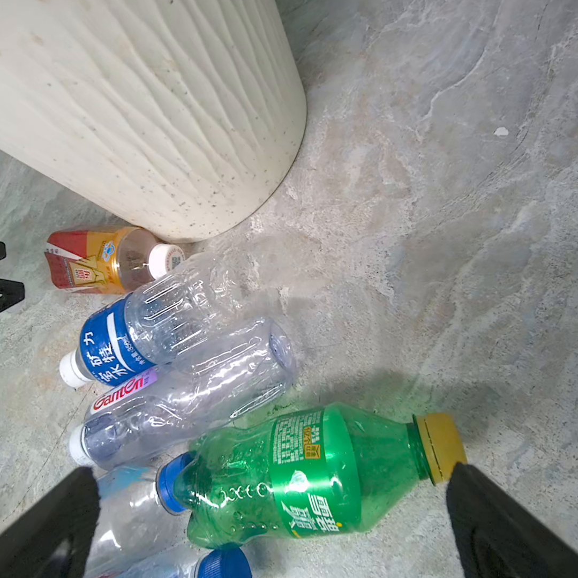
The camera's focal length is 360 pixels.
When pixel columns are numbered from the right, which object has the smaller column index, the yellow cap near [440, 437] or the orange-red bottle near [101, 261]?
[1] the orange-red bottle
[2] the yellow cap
2
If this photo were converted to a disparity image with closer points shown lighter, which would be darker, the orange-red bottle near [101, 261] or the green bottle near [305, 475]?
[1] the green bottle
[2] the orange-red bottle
2
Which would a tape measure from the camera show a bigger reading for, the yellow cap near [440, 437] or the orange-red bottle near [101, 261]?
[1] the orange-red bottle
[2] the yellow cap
1
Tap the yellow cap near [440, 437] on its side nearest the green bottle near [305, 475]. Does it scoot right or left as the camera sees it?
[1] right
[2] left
1
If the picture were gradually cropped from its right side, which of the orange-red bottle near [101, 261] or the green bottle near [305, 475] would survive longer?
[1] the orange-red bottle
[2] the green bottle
1
